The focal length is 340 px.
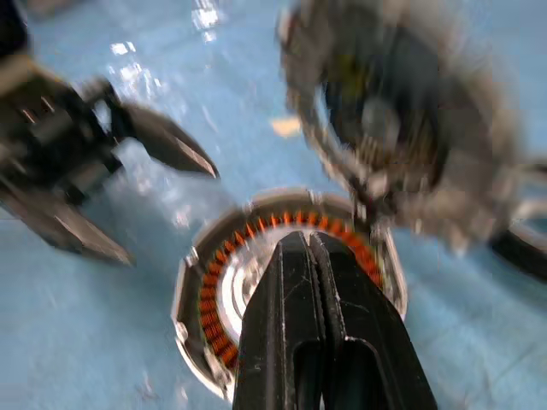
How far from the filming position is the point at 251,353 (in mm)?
59

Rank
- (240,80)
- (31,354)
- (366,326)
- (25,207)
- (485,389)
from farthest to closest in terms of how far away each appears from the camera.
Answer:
1. (240,80)
2. (31,354)
3. (25,207)
4. (485,389)
5. (366,326)

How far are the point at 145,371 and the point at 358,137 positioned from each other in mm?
136

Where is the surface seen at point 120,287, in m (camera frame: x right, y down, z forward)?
(-0.081, 0.044, 0.184)

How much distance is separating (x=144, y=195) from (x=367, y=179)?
0.16m

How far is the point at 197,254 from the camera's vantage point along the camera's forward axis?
14.3 cm

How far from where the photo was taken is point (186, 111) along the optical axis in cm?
27.7

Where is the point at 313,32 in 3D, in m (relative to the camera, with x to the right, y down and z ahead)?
(0.012, -0.048, 0.093)

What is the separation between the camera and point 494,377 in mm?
120

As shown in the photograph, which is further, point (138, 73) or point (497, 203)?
point (138, 73)

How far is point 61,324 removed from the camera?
0.18 m

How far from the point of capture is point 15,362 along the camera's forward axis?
16.7 cm

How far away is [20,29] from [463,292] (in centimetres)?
22.5

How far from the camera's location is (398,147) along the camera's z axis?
0.10 m

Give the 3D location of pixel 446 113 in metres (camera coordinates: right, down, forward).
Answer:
(0.040, -0.021, 0.076)

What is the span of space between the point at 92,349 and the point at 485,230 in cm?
17.4

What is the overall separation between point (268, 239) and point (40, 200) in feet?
0.32

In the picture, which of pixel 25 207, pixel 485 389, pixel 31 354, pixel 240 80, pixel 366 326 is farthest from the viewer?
pixel 240 80

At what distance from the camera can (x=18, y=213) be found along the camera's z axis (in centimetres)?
14.3

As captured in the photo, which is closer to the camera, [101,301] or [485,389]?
[485,389]

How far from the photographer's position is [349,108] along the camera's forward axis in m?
0.11

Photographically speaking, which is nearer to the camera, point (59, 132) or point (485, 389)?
point (485, 389)
